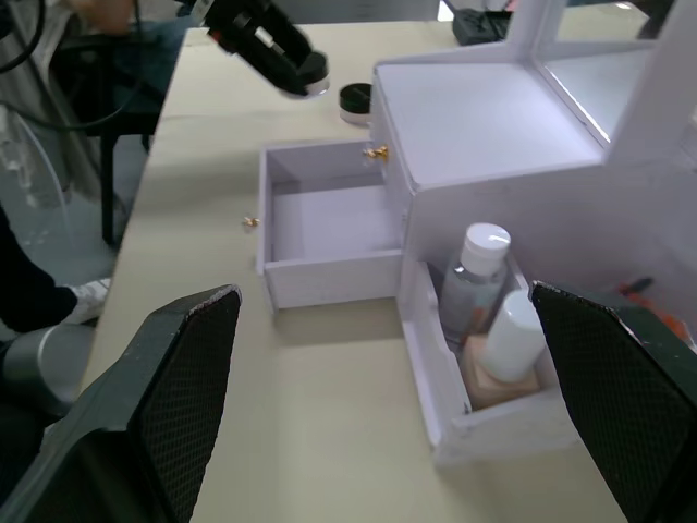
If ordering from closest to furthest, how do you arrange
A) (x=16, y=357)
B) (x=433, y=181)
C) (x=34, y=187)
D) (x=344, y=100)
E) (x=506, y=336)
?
(x=506, y=336), (x=433, y=181), (x=16, y=357), (x=344, y=100), (x=34, y=187)

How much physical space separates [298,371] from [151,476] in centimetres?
24.3

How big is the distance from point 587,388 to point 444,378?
164 mm

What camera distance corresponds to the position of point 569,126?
0.933ft

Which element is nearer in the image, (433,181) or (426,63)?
(433,181)

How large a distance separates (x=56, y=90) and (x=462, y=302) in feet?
3.884

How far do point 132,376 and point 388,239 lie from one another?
12.01 inches

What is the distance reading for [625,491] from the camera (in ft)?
0.232

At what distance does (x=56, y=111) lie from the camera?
105.3 cm

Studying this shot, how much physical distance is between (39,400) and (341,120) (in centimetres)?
42.6

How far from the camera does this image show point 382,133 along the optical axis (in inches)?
12.71

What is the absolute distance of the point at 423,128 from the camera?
0.285 meters

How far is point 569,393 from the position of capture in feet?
0.289

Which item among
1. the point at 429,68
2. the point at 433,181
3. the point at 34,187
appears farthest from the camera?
the point at 34,187

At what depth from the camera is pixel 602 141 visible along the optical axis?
265mm

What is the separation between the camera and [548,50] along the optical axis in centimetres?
34.9

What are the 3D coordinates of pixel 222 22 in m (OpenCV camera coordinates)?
(-0.103, -0.188, 0.341)

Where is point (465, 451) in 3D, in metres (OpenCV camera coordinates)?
(0.065, 0.110, 0.243)

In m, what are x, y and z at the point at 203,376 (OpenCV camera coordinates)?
(-0.027, 0.021, 0.077)

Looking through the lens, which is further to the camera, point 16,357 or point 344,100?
point 344,100

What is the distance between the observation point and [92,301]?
3.823 feet

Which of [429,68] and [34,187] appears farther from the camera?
[34,187]

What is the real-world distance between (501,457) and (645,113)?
0.685 feet
